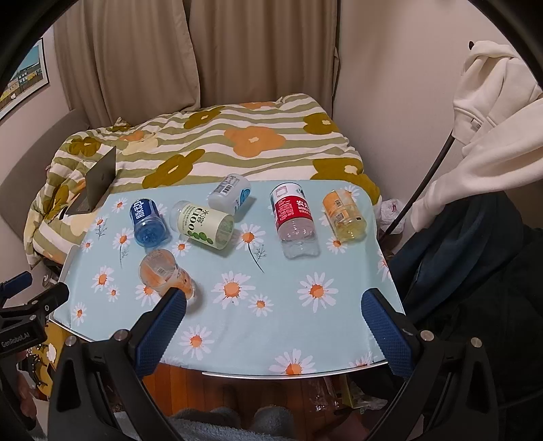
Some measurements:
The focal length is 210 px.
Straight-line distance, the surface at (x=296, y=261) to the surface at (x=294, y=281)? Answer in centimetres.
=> That's roughly 3.7 cm.
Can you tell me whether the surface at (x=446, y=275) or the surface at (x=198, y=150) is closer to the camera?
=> Looks like the surface at (x=446, y=275).
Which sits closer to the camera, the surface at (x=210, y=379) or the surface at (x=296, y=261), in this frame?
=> The nearer one is the surface at (x=296, y=261).
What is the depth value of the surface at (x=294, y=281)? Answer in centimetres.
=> About 32.9 cm.
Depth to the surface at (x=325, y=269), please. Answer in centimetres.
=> About 34.0 cm from the camera.
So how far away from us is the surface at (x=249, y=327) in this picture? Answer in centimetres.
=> The depth is 28.3 cm.
